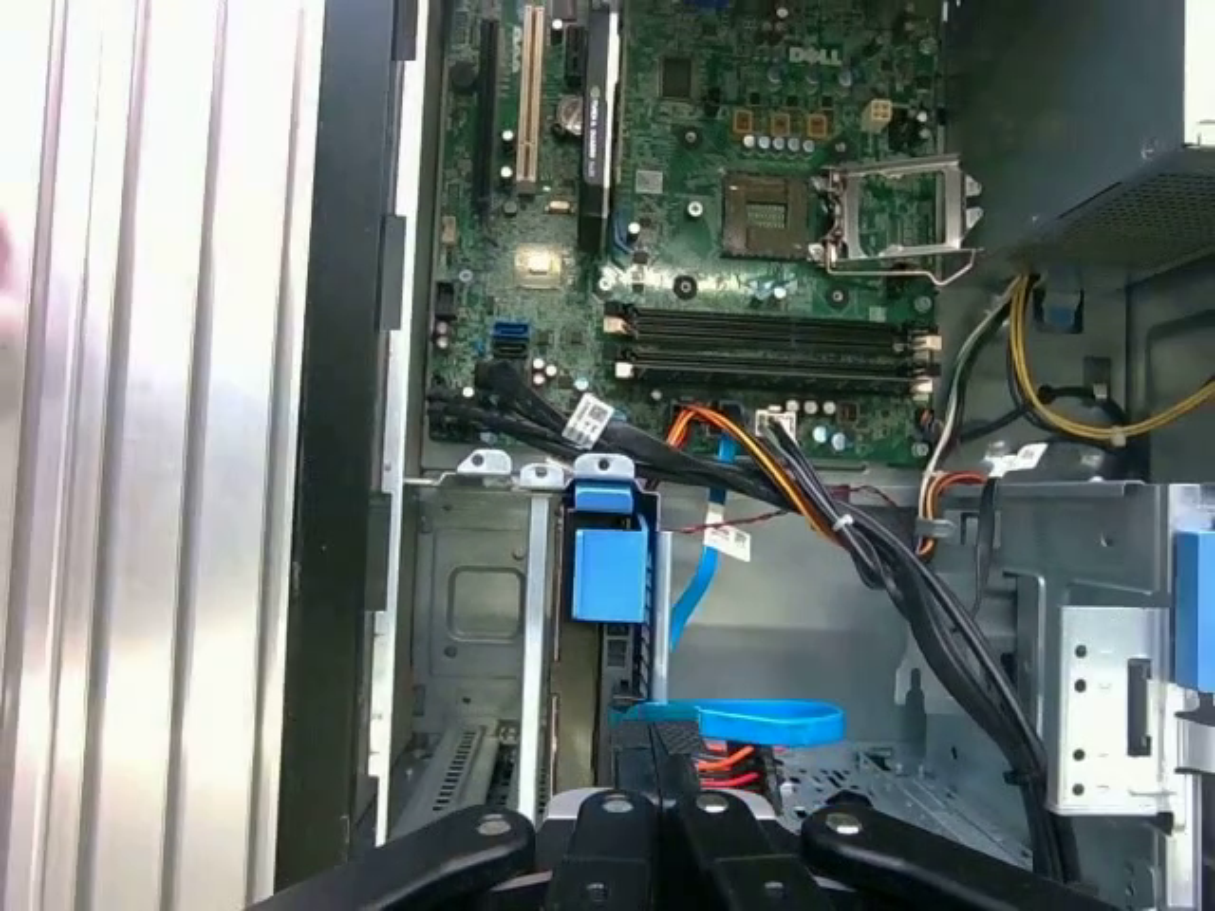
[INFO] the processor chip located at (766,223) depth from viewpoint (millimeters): 366
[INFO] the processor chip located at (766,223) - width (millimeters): 42
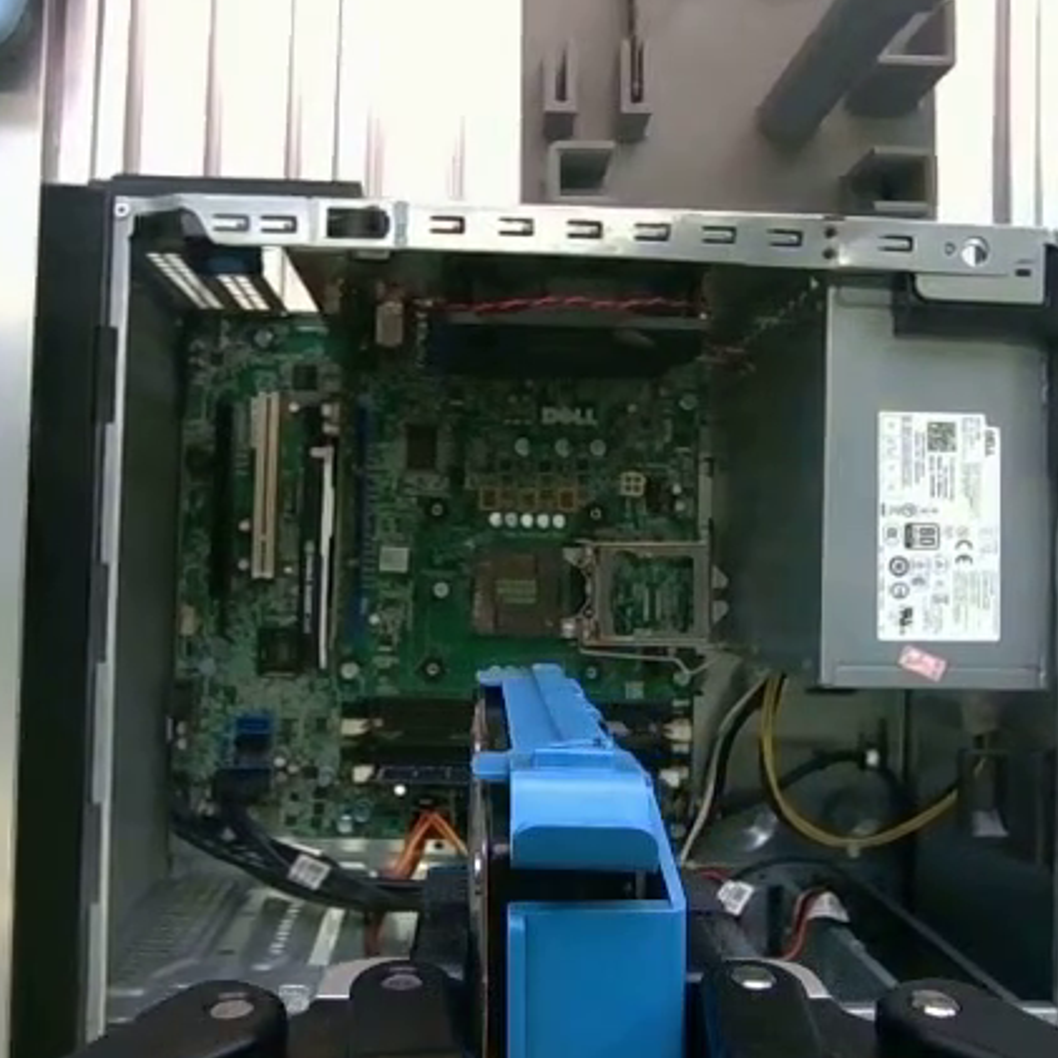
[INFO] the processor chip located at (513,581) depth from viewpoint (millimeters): 471
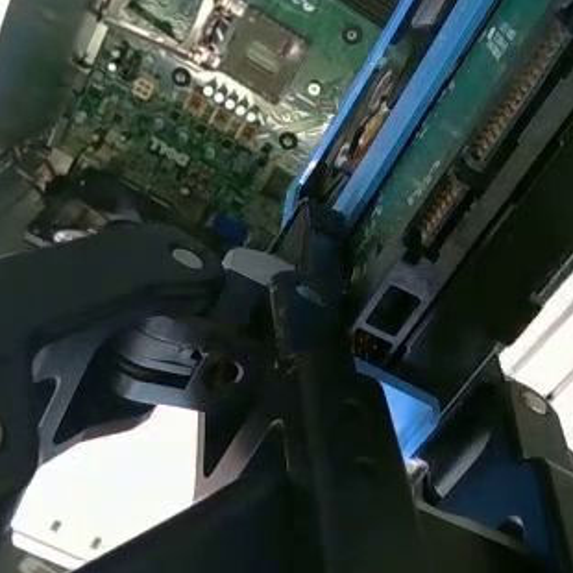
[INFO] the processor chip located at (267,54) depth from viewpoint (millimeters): 432
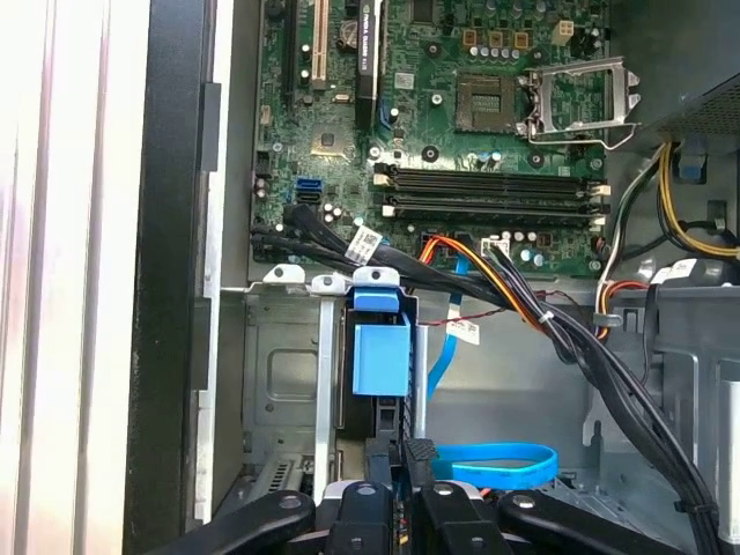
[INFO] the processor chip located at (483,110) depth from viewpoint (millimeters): 320
